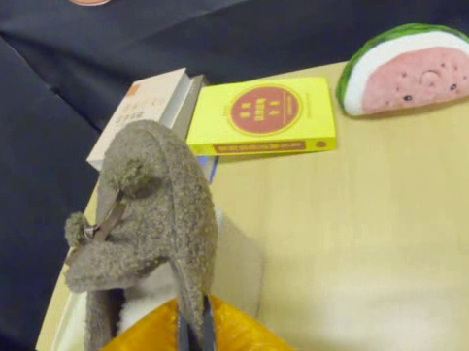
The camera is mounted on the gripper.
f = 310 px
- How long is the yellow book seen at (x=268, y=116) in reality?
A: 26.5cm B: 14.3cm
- A
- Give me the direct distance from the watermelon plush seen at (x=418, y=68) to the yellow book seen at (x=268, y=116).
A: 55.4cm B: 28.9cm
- B
